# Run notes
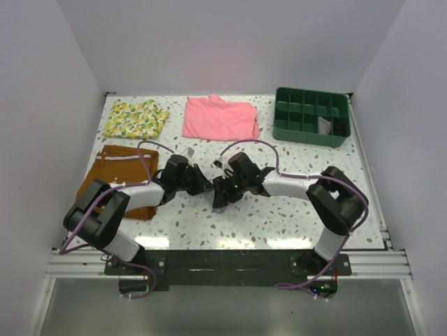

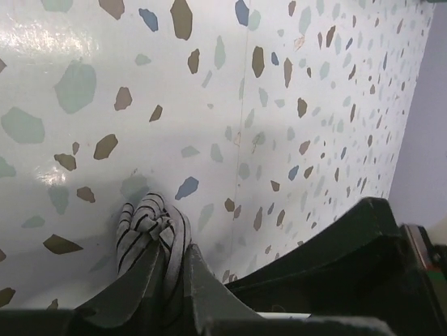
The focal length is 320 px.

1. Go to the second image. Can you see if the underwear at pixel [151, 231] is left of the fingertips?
Yes.
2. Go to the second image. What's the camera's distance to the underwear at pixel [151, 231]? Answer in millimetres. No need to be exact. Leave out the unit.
141
